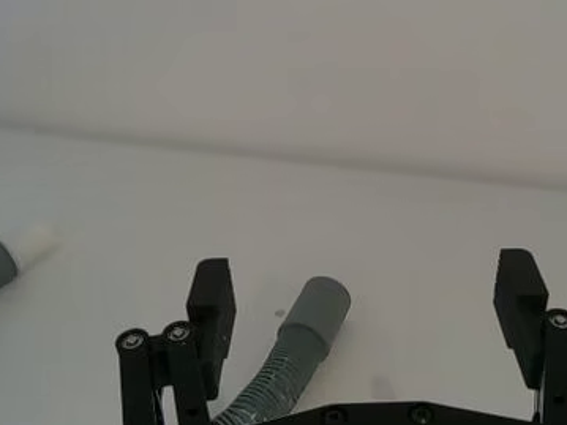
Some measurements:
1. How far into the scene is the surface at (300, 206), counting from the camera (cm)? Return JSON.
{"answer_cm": 43.2}
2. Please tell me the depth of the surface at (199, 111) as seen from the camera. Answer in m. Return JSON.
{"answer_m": 0.494}
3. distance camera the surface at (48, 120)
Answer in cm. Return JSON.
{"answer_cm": 54.1}
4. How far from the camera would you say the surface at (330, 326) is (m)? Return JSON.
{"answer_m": 0.308}
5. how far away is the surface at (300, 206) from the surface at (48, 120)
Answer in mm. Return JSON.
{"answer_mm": 248}
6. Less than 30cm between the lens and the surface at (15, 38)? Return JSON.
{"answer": false}
